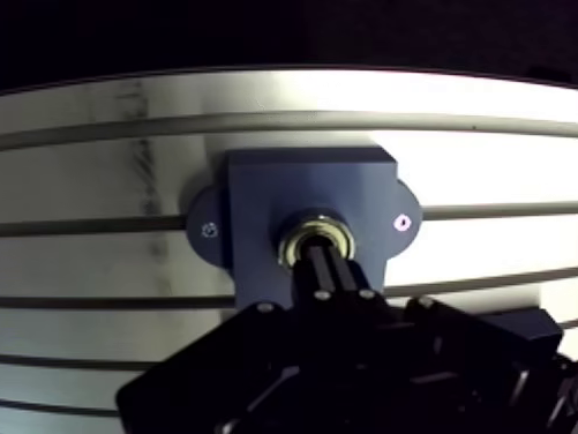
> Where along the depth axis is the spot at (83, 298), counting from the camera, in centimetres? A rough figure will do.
24
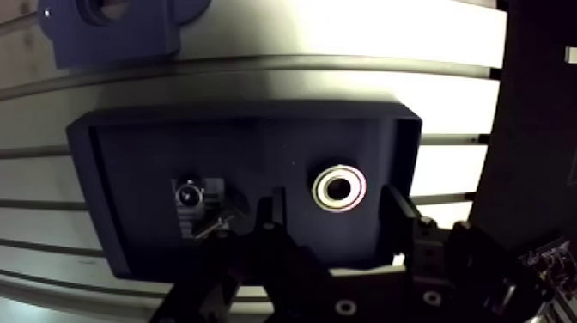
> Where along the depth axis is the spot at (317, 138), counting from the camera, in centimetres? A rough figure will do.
20
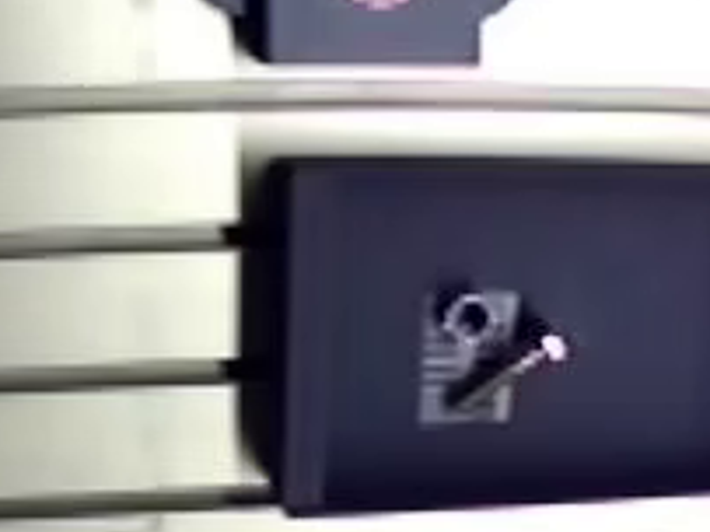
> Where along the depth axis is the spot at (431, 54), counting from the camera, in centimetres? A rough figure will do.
45
